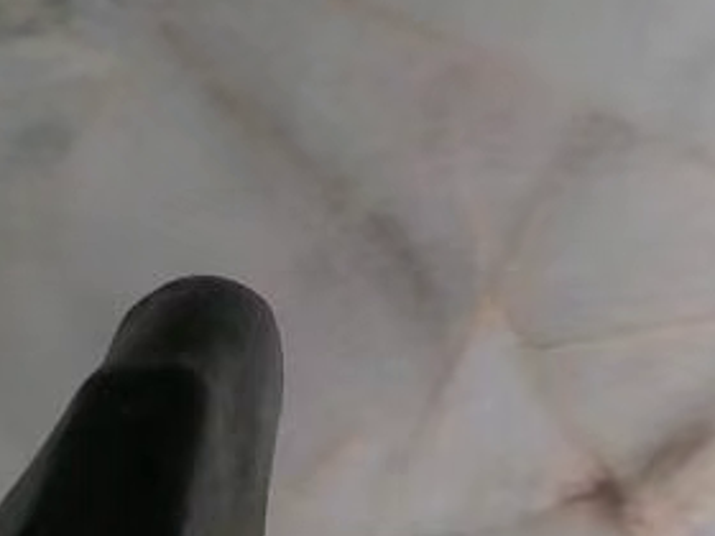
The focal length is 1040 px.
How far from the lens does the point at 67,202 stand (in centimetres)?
70.8

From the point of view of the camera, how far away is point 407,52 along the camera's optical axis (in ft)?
2.248

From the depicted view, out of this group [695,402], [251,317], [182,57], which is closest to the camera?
[251,317]

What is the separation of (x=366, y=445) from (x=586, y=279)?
174 mm

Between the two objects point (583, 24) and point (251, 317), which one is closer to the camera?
point (251, 317)

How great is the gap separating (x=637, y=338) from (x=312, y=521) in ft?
0.769

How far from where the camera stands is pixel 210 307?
91 millimetres

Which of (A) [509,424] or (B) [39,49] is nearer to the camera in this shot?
(A) [509,424]

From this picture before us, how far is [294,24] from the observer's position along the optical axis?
70.1 cm

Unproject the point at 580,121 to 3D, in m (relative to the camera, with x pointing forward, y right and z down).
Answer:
(0.660, 0.144, -0.094)

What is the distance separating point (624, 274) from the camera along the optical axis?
64.2 centimetres

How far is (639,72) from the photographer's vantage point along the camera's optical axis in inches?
25.95

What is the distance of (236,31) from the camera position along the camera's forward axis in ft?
2.317

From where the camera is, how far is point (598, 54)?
66.5 cm

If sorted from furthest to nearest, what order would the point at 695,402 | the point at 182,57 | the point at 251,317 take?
the point at 182,57 → the point at 695,402 → the point at 251,317

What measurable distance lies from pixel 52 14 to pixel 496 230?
1.141 ft

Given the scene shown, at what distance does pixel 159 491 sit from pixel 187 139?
652 mm

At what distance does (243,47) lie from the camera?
704 mm

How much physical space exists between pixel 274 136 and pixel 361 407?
18.8 cm

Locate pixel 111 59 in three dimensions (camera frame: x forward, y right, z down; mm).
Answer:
(719, -168, -142)

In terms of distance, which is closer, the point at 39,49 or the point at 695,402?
the point at 695,402

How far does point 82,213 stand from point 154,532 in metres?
0.668

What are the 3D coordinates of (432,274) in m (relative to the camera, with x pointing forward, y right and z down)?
(0.661, 0.049, 0.005)
